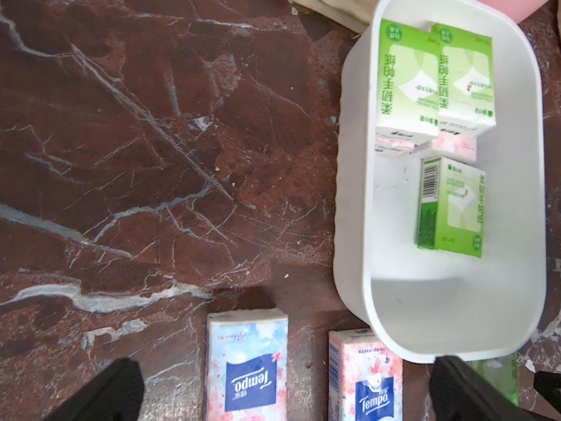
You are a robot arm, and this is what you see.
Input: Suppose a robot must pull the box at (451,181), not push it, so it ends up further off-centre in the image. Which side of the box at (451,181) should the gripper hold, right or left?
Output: right
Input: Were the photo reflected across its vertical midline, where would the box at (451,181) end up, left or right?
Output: left
